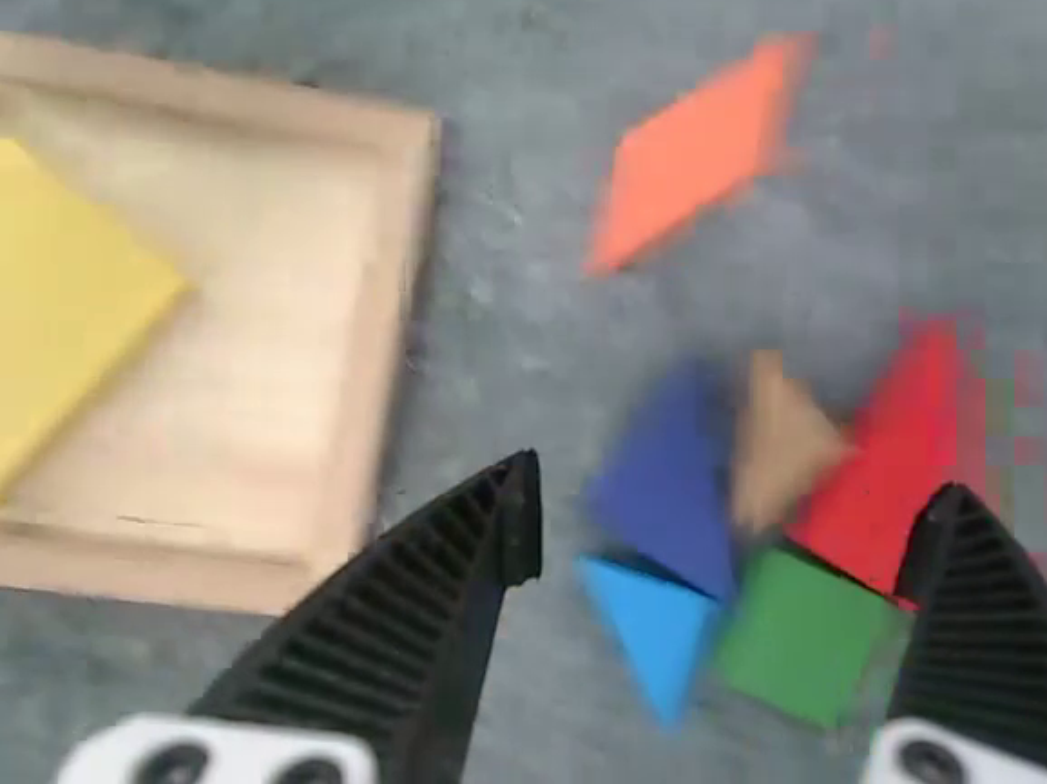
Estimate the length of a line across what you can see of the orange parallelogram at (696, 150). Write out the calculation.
Real size ≈ 2.6 cm
Opposite edges: (667, 107), (727, 196)
Apparent size = √((727 - 667)² + (196 - 107)²) = 107 px
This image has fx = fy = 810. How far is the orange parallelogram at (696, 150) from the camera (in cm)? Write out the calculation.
Distance from the camera = focal length · real size / apparent size = 810 · 2.6 / 107 = 19.7 cm
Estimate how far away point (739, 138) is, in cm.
20.0
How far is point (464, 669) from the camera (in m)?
0.095
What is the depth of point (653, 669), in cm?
19.5
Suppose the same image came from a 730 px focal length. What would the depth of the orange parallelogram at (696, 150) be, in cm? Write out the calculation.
Distance from the camera = focal length · real size / apparent size = 730 · 2.6 / 107 = 17.7 cm
